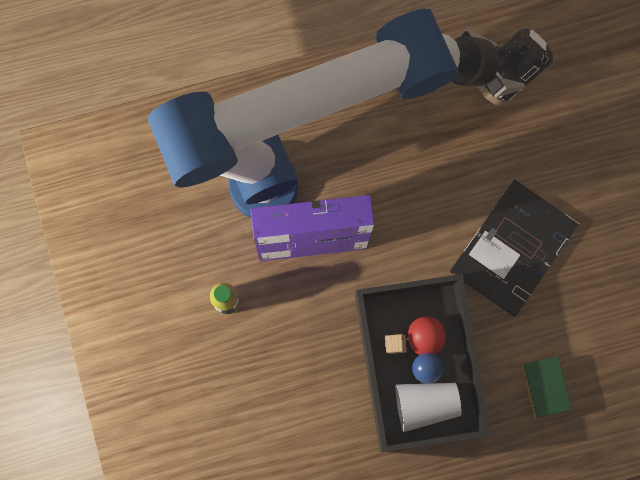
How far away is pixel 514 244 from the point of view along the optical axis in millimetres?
2209

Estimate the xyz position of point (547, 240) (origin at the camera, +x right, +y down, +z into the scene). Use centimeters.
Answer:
(43.9, 0.1, 221.1)

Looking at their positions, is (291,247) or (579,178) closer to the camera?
(291,247)

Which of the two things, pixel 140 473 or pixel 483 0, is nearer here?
pixel 140 473

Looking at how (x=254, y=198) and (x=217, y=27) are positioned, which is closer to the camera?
(x=254, y=198)

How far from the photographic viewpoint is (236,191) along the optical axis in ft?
7.21

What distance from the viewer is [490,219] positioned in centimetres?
221.7

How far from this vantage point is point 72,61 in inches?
121.27

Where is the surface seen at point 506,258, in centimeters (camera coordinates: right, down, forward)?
(35.9, 3.6, 220.5)

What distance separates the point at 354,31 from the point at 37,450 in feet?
4.52

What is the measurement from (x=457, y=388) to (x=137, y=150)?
2.521 feet

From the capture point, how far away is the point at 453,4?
10.238 ft

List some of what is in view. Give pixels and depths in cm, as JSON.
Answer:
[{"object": "cube", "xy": [395, 344], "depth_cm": 211.8}, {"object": "book", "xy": [514, 247], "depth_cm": 220.8}]

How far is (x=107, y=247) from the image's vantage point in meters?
2.21

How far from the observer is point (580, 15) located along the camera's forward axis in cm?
230.0

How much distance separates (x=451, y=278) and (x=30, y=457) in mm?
1336

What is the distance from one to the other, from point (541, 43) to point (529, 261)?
0.42m

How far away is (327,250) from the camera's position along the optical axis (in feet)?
7.12
